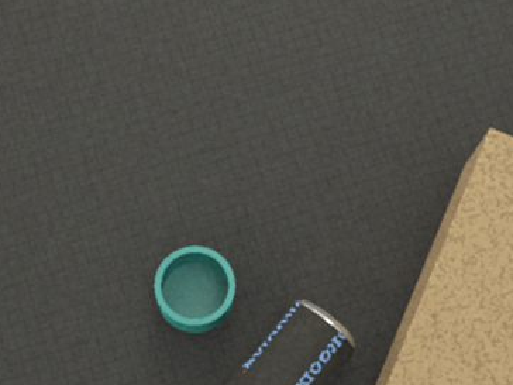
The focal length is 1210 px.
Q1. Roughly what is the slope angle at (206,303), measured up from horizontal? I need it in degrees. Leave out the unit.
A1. 0

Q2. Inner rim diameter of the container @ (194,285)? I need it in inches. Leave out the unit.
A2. 1.8

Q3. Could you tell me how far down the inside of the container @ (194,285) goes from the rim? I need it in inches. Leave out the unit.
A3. 1.2

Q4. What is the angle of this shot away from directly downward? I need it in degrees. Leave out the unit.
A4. 16

